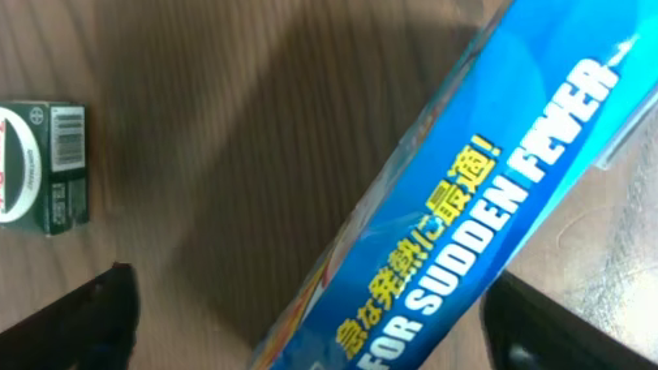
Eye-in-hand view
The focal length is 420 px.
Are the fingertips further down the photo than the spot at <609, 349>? no
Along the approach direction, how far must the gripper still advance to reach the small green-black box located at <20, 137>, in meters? 0.105 meters
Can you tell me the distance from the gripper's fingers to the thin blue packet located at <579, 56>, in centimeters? 7.1 centimeters
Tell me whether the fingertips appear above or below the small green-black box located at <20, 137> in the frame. below
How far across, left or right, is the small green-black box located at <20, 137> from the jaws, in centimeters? left by 13.4 centimeters
